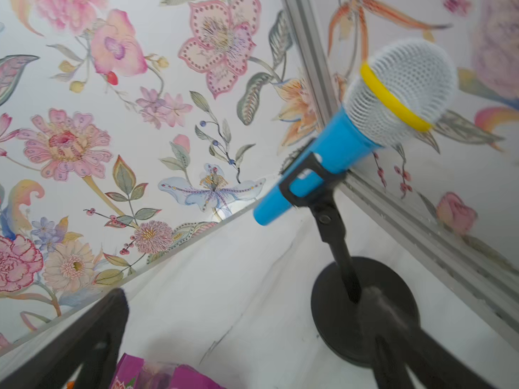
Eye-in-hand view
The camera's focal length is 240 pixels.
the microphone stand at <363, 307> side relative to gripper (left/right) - Right.
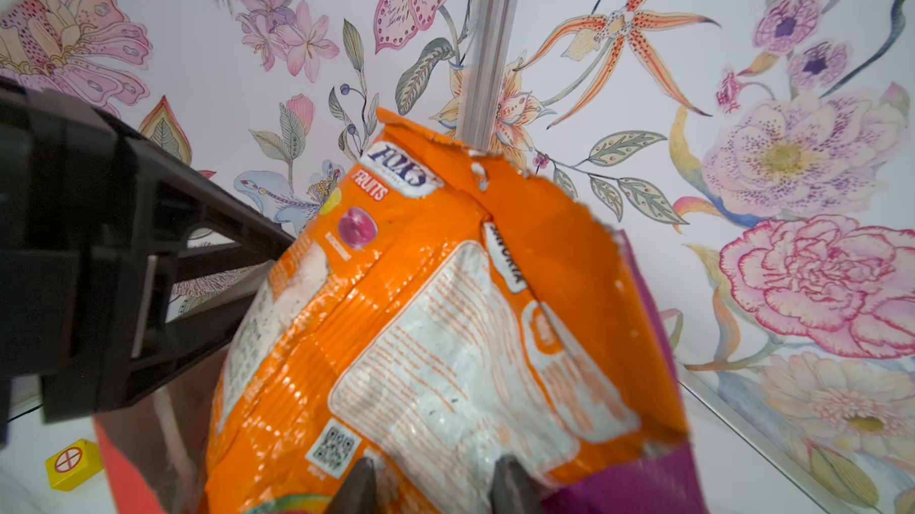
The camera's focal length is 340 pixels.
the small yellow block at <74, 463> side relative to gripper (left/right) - Left.
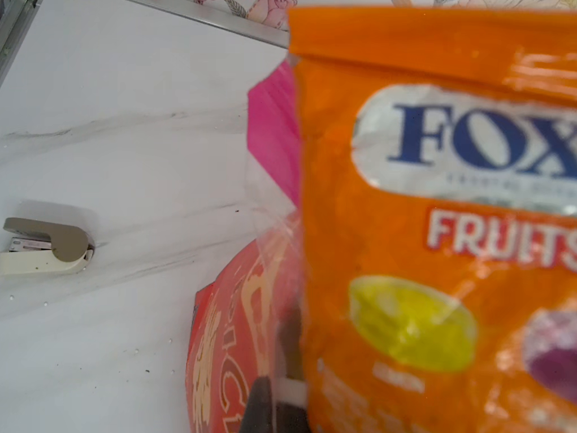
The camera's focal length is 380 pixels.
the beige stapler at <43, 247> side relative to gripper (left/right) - Left.
